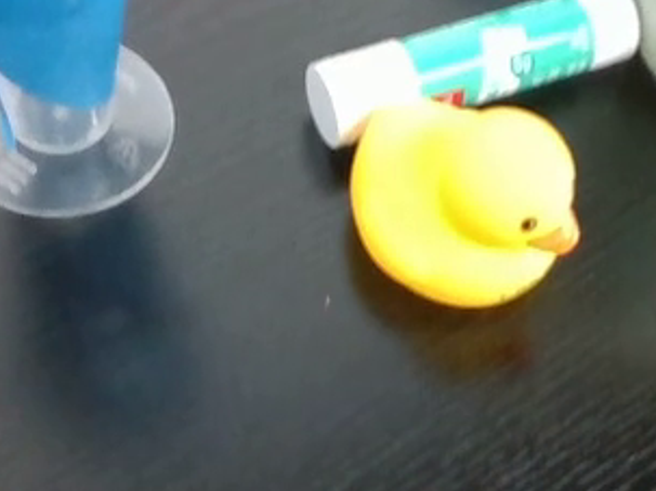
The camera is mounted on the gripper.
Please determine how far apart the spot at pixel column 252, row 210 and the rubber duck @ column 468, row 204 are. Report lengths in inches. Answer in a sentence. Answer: A string stretched from the spot at pixel column 252, row 210 to the rubber duck @ column 468, row 204 would measure 2.2 inches.
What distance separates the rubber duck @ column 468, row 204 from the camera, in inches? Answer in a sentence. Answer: Looking through the camera, the rubber duck @ column 468, row 204 is about 10.7 inches away.
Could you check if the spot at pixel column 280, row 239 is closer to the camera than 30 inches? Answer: Yes.
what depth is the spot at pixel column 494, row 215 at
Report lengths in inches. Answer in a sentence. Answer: The spot at pixel column 494, row 215 lies at roughly 10.6 inches from the camera.
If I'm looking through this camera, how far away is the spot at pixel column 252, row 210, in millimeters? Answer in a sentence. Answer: From the lens, the spot at pixel column 252, row 210 is about 304 millimeters away.
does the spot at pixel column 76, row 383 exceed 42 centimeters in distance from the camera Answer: No.
